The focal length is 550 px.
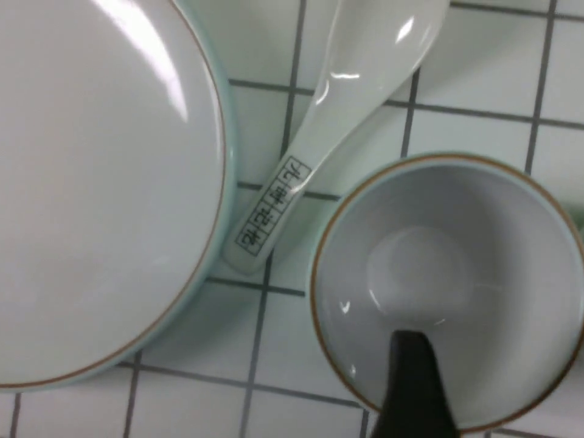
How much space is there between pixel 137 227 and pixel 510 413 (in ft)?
0.500

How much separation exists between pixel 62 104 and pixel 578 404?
0.238m

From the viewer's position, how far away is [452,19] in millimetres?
217

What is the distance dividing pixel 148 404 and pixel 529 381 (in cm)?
15.4

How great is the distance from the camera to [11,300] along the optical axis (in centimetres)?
22.7

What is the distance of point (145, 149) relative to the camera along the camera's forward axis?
222mm

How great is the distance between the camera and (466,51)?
21.7cm

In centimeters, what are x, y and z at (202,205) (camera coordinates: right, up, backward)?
(-3.5, 0.5, -21.7)

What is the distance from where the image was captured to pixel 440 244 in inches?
8.41

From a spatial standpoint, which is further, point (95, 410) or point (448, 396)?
point (95, 410)

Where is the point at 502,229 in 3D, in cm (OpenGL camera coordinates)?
(6.7, -0.3, -17.2)

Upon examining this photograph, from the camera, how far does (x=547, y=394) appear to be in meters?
0.143

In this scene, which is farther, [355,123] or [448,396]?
[355,123]

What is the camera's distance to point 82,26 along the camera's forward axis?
0.218 meters

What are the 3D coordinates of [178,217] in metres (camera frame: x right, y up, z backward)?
(-0.045, 0.001, -0.220)

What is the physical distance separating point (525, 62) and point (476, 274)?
0.283ft

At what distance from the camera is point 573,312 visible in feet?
0.485

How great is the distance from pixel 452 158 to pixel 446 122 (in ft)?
0.264

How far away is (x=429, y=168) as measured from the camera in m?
0.146
